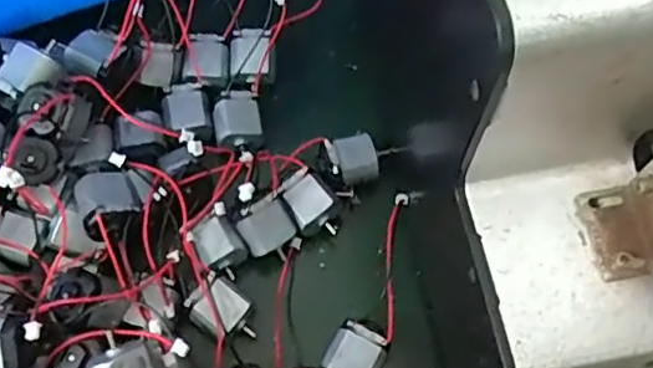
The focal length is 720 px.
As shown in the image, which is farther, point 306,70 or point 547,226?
point 306,70

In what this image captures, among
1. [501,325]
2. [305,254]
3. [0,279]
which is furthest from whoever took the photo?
[305,254]

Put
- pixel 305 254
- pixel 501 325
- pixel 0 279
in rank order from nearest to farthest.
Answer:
1. pixel 501 325
2. pixel 0 279
3. pixel 305 254

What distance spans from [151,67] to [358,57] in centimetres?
8.8

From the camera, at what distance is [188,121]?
286 millimetres

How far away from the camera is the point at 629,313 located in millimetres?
189

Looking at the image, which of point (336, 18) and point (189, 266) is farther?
point (336, 18)

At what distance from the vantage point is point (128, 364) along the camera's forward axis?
22.1 cm

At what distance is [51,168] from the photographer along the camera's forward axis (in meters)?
0.242

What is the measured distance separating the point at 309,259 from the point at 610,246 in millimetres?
118

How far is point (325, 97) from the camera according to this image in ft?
1.026

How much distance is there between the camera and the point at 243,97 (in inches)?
11.34

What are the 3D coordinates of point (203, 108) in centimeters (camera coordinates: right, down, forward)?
(-4.9, -3.0, 28.9)

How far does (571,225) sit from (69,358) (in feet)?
0.525

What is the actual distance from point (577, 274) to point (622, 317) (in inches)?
0.61

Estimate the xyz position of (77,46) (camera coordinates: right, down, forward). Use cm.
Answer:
(-9.6, -5.3, 27.9)

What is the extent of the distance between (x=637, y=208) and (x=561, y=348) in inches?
1.77

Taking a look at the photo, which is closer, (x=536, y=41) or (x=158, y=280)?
(x=536, y=41)

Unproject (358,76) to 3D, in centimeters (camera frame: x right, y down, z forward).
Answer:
(1.4, -4.6, 31.4)

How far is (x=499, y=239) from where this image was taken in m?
0.196

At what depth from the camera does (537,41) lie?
147mm

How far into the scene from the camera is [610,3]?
5.79 inches

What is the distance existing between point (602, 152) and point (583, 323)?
0.049 m
